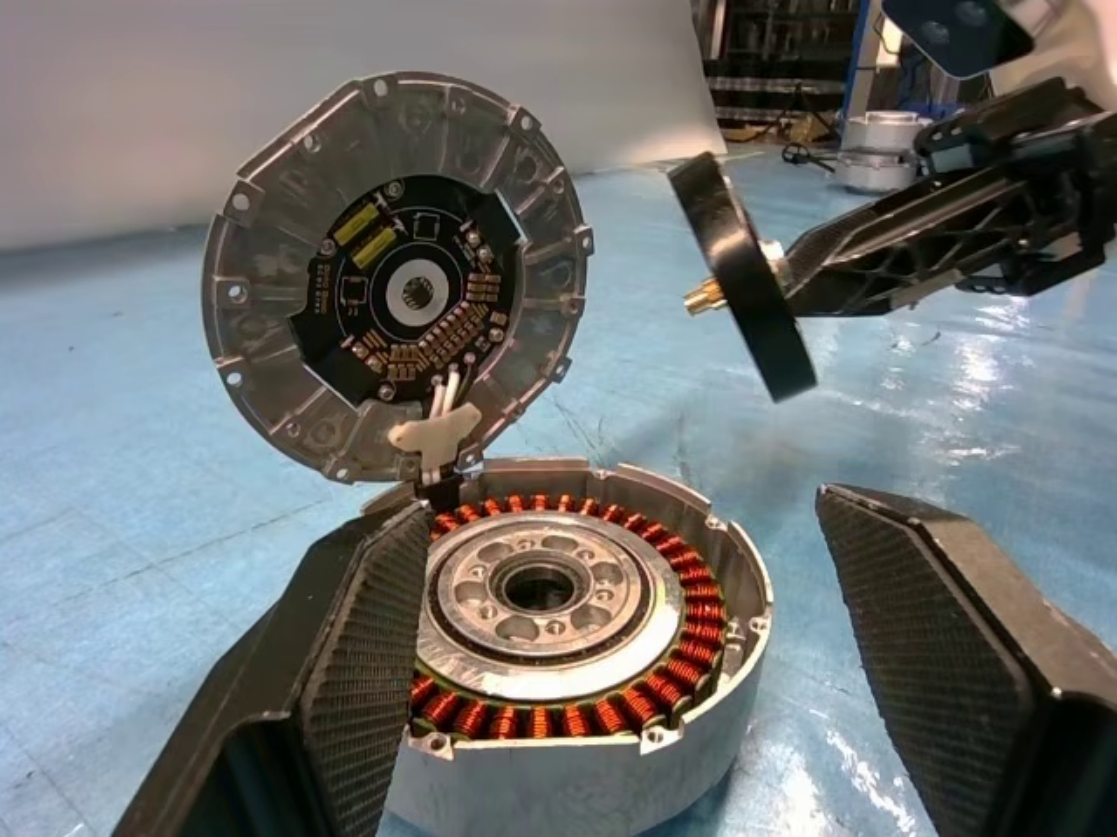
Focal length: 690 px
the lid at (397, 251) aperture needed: 3.4 inches
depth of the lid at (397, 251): 5.8 inches
